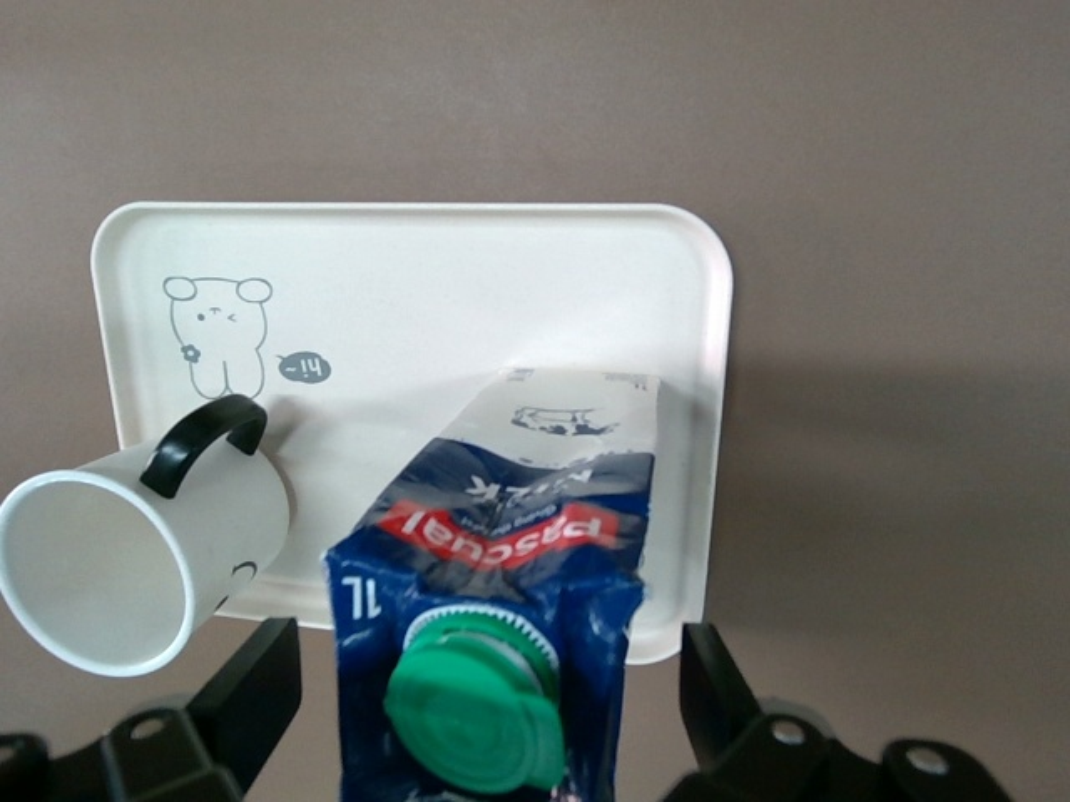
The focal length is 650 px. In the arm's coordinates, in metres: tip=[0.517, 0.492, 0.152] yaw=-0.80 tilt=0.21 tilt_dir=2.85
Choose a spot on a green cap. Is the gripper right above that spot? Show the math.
Green cap: pixel (470, 702)
Spot straight below the gripper: (496, 638)
Offset right in the image ≈ 0.007 m (as if seen from straight overhead; perspective puts the point's pixel left of the landing spot)
Offset up in the image ≈ 0.017 m (as if seen from straight overhead; perspective puts the point's pixel below the landing spot)
Image right, in the arm's axes = (cos(yaw), sin(yaw)) = (cos(-0.80), sin(-0.80)) = (0.697, -0.717)
Image up, in the arm's axes = (-sin(yaw), cos(yaw)) = (0.717, 0.697)
Move = offset right * image right + offset up * image up = 0.007 * (0.697, -0.717) + 0.017 * (0.717, 0.697) = (0.017, 0.007) m
Target = tip + move = (0.517, 0.492) + (0.017, 0.007) = (0.534, 0.499) m
Distance to move = sqrt(0.017^2 + 0.007^2) = 0.018 m
Lined up (within 0.02 m)? 0.018 < 0.02, so yes
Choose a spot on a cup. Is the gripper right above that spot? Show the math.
Cup: pixel (124, 547)
Spot straight below the gripper: (496, 638)
Offset right in the image ≈ -0.222 m
Offset up in the image ≈ -0.044 m (as if seen from straight overhead; perspective puts the point's pixel above the landing spot)
Image right, in the arm's axes = (cos(yaw), sin(yaw)) = (cos(-0.80), sin(-0.80)) = (0.697, -0.717)
Image up, in the arm's axes = (-sin(yaw), cos(yaw)) = (0.717, 0.697)
Move = offset right * image right + offset up * image up = -0.222 * (0.697, -0.717) + (-0.044) * (0.717, 0.697) = (-0.186, 0.129) m
Target = tip + move = (0.517, 0.492) + (-0.186, 0.129) = (0.331, 0.621) m
Distance to move = sqrt((-0.186)^2 + 0.129^2) = 0.226 m
Lined up (within 0.02 m)? 0.226 >= 0.02, so no
